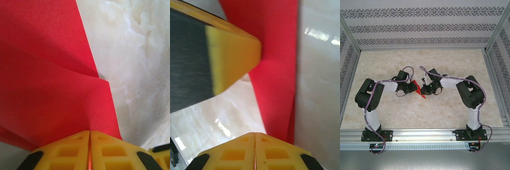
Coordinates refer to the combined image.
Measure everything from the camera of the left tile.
Find the distance between the pale marbled tabletop at (151, 71) and the camera. Approximately 132 millimetres.
In this picture, how far from the camera is the paper plane at (41, 88)? Approximately 67 millimetres.
I want to know how far the spot at pixel (91, 33) is from the camera. Approximately 78 millimetres.
Quick one: depth of the spot at pixel (150, 11)? Approximately 111 millimetres.
Estimate the distance that separates the spot at pixel (150, 11) and the pale marbled tabletop at (151, 71). Approximately 52 millimetres.
Compute the depth of the spot at pixel (137, 136) in camera coordinates. Approximately 143 millimetres.
